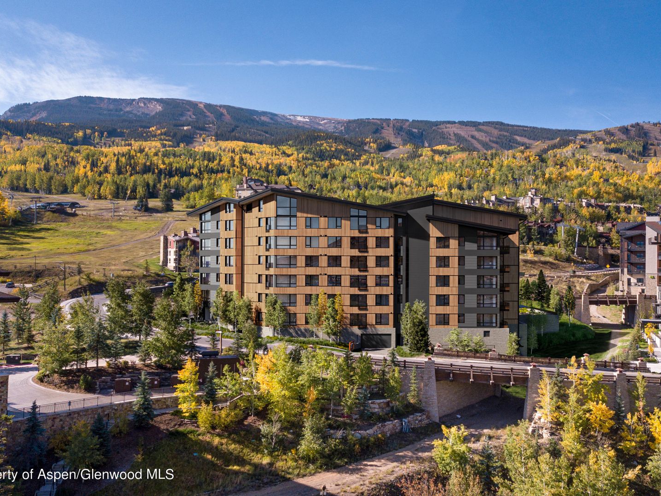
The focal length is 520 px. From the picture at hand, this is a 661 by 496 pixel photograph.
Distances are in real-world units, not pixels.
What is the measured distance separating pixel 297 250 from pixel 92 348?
23.4 meters

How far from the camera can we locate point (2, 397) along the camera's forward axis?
32.9 m

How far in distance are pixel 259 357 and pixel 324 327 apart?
15804mm

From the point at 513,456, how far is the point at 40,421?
30290 mm

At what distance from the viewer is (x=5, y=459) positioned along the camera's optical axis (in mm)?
30679

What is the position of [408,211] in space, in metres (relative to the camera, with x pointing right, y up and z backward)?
(8.95, 4.11, -59.29)

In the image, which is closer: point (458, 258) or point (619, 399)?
point (619, 399)

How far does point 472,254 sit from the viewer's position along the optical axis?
2252 inches

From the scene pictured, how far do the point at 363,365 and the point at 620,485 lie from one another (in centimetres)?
1968

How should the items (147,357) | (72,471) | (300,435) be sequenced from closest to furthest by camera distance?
(72,471)
(300,435)
(147,357)

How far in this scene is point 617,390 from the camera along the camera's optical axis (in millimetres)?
39649

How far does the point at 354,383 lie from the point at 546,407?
49.3ft

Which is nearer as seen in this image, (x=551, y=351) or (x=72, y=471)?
(x=72, y=471)

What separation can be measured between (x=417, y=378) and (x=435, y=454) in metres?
9.02

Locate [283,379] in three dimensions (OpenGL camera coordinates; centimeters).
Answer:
(-341, -965, -3871)

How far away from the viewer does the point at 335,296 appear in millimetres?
59007

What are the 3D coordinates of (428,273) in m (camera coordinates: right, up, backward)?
(10.95, -2.87, -58.14)

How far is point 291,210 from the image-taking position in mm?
59393

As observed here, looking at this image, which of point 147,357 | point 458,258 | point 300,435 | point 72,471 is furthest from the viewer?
point 458,258

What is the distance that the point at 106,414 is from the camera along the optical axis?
35.7m

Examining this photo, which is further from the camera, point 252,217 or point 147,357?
point 252,217

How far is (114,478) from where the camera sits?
32.3 m

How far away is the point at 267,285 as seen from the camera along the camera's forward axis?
60.5 meters
